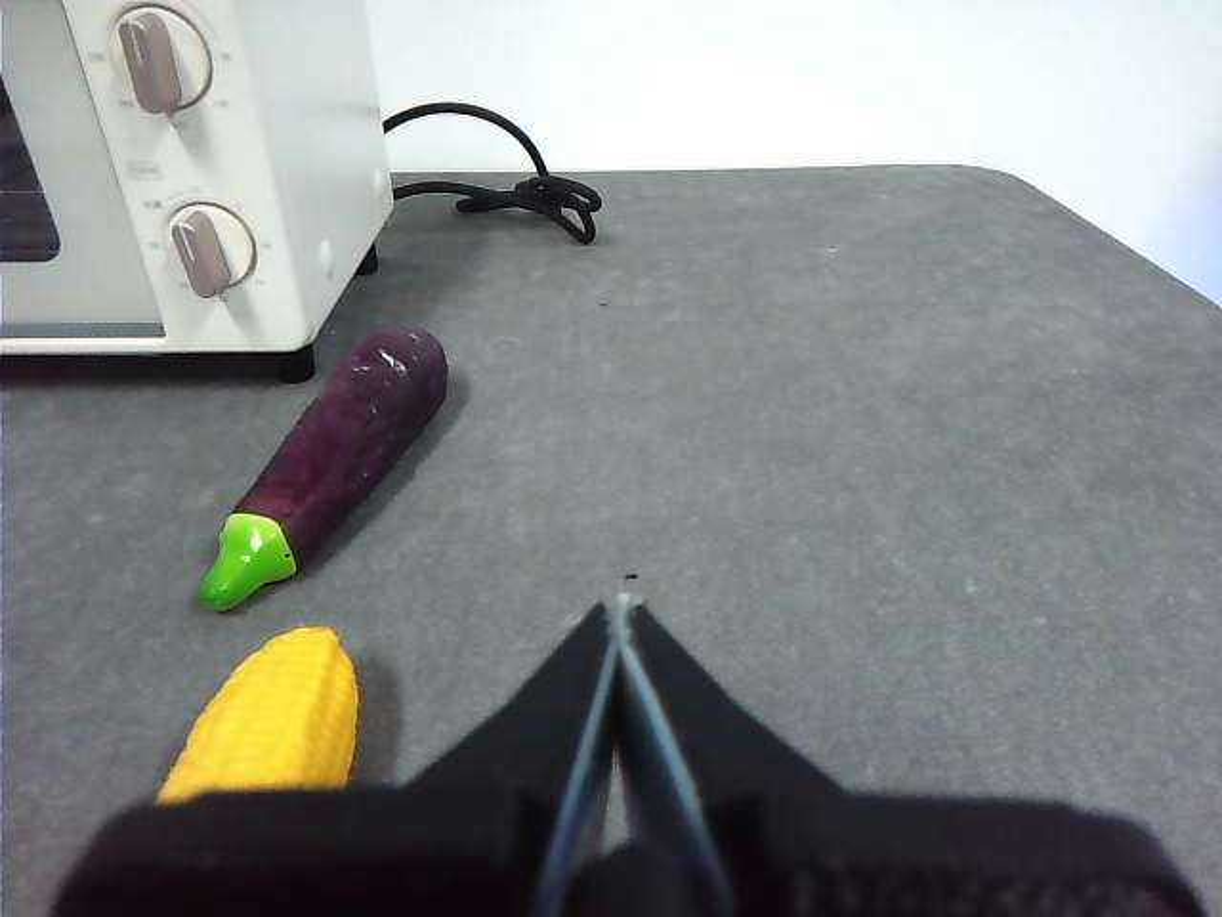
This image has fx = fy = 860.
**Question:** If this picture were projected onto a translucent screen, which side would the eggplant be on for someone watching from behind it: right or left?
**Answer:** Right.

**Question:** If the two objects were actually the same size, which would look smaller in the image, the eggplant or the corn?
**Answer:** The eggplant.

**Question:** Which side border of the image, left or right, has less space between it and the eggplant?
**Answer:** Left.

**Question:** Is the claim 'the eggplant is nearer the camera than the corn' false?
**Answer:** Yes.

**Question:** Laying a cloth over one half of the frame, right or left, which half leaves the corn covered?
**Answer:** Left.

